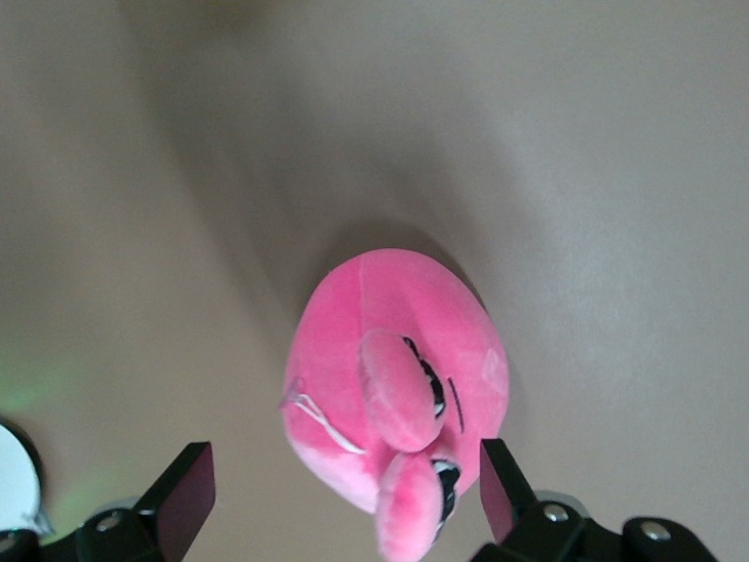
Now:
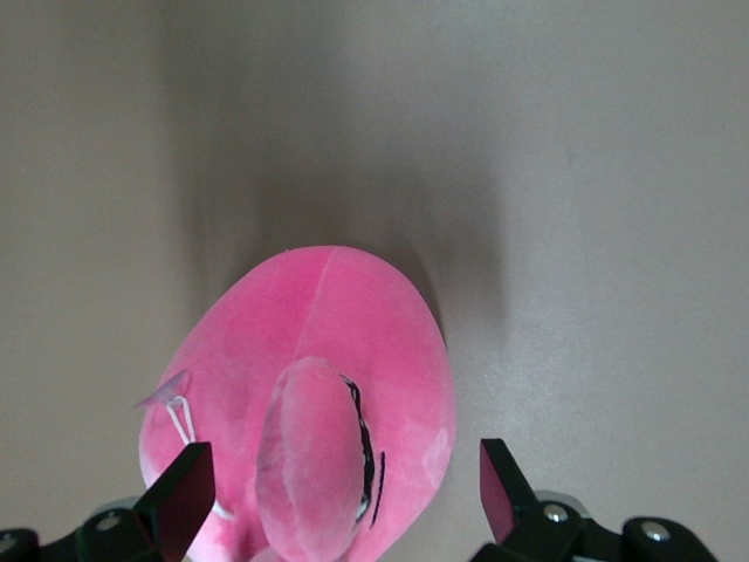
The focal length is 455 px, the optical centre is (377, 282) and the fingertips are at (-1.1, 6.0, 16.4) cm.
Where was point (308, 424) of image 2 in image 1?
[382, 363]
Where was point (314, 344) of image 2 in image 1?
[372, 324]
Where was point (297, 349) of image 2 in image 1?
[363, 332]
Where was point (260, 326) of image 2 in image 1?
[333, 328]
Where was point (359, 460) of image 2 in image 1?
[424, 377]
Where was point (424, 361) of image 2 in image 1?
[454, 306]
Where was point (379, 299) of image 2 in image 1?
[406, 277]
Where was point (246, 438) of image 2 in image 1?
[354, 400]
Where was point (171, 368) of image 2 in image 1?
[287, 379]
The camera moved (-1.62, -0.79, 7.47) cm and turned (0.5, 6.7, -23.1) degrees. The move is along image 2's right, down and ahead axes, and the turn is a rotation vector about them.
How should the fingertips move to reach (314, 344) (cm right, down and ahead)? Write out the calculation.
Match in image 1: (372, 324)
Lens distortion: small
With the camera's turn undone = (372, 324) rotated by (-0.5, -6.7, 23.1) degrees = (303, 312)
Shift in y = 312 - 344 = -32 px
Pixels from centre = 312 - 282 = 30 px
Depth = (focal length * move down - pixels from centre * move ahead) / shift = (455 * (-0.79) - 30 * 7.47) / (-32) = (-359.45 - 224.1) / (-32) = -583.55 / (-32) = 18.2 cm
Right of the camera = (x - centre x) * depth / focal length = (314 - 377) * 18.2 / 455 = -2.5 cm
Down from the camera = (y - centre y) * depth / focal length = (344 - 282) * 18.2 / 455 = 2.5 cm
Offset = (right, down, depth) - fingertips = (-2.5, 2.5, 18.2) - (-1.1, 6.0, 16.4) = (-1.4, -3.5, 1.8) cm
Is that point where the fingertips would close? no
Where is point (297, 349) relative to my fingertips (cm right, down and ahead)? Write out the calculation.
Match in image 1: (363, 332)
Lens distortion: small
With the camera's turn undone = (363, 332) rotated by (-0.5, -6.7, 23.1) degrees = (291, 316)
Shift in y = 316 - 349 = -33 px
Pixels from centre = 316 - 282 = 34 px
Depth = (focal length * move down - pixels from centre * move ahead) / shift = (455 * (-0.79) - 34 * 7.47) / (-33) = (-359.45 - 253.98) / (-33) = -613.43 / (-33) = 18.6 cm
Right of the camera = (x - centre x) * depth / focal length = (297 - 377) * 18.6 / 455 = -3.3 cm
Down from the camera = (y - centre y) * depth / focal length = (349 - 282) * 18.6 / 455 = 2.7 cm
Offset = (right, down, depth) - fingertips = (-3.3, 2.7, 18.6) - (-1.1, 6.0, 16.4) = (-2.2, -3.3, 2.2) cm
Is that point where the fingertips would close? no
